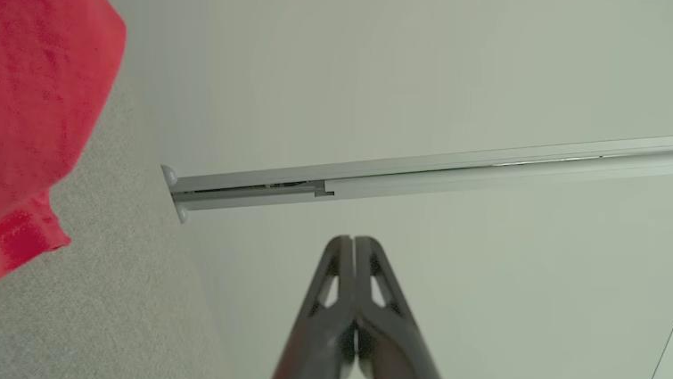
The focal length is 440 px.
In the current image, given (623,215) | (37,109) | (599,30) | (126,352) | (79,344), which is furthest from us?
(623,215)

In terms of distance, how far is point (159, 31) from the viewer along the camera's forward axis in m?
0.638

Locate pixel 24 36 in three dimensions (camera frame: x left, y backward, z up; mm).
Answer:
(74, -109, 37)

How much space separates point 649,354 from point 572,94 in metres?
0.676

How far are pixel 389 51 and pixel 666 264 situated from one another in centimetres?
69.8

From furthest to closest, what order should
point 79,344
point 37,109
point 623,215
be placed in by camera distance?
point 623,215 → point 79,344 → point 37,109

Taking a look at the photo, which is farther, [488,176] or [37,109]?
[488,176]

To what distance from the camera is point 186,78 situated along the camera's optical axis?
670 millimetres

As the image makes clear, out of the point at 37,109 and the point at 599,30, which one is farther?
the point at 599,30

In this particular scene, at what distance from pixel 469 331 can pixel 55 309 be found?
2.716ft

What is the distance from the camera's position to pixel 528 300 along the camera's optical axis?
2.810 ft

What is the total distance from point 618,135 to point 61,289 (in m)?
0.806

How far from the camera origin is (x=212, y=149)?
28.44 inches

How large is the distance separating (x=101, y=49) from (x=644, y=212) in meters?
0.905

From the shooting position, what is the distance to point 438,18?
63.8cm

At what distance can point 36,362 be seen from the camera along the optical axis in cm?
20.3

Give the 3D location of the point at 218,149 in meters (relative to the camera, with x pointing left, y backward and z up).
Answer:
(0.186, -0.722, 0.064)

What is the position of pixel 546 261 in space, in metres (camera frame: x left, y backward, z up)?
(-0.407, -0.815, -0.139)

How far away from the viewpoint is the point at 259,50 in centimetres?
65.3

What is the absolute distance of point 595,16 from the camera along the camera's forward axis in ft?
2.079

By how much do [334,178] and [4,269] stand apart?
0.598 m

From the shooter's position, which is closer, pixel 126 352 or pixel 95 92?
pixel 95 92

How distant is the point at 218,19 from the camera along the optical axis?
633 mm
